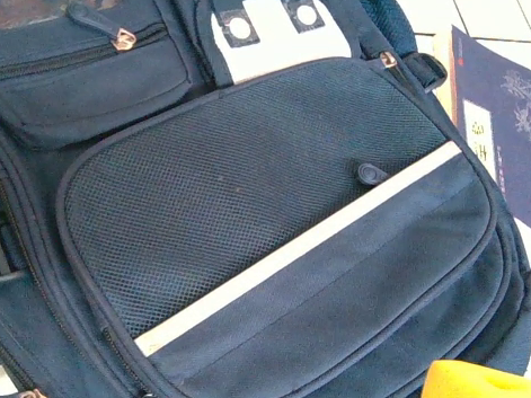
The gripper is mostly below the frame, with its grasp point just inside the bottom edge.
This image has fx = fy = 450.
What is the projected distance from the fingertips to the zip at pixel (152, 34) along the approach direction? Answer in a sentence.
I'd say 20.9 centimetres.
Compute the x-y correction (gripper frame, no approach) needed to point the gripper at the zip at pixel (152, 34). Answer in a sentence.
It's 3.0 centimetres left and 5.3 centimetres up.
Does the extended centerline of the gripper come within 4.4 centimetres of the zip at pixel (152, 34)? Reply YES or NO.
NO
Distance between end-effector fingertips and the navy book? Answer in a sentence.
I estimate 43.4 centimetres.
